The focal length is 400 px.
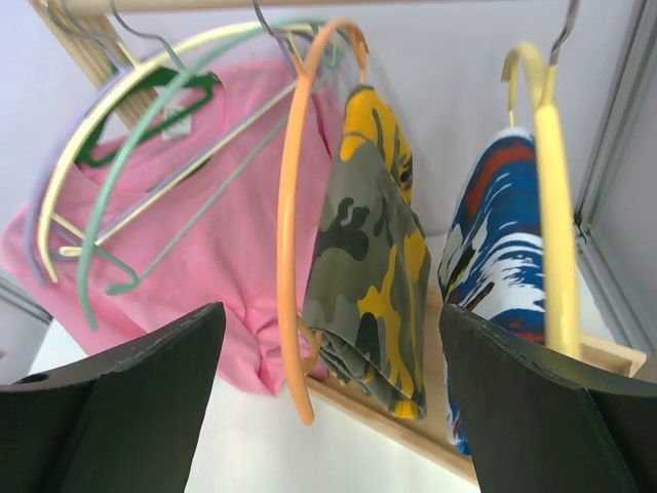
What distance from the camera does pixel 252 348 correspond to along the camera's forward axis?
608 millimetres

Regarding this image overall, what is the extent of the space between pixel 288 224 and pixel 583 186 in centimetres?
65.6

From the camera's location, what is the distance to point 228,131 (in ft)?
1.50

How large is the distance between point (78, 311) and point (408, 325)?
1.221ft

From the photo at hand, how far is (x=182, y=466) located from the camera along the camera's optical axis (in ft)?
0.36

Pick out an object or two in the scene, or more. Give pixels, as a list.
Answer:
- yellow hanger (554,205)

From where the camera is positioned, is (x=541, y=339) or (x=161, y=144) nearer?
(x=541, y=339)

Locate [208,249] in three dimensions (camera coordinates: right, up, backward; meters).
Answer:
(-0.168, 0.012, -0.542)

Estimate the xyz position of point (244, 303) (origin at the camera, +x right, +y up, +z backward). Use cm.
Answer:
(-14.1, -7.3, -64.1)

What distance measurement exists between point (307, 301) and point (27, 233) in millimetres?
291

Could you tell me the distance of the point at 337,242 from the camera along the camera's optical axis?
32.0cm

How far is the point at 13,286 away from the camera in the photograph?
0.88 m

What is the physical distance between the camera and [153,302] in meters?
0.50

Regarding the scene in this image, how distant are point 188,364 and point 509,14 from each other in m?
0.54

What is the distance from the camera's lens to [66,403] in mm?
64

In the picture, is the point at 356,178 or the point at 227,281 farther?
the point at 227,281

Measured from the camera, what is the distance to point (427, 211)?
0.73 metres

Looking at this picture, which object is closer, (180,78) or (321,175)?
(180,78)
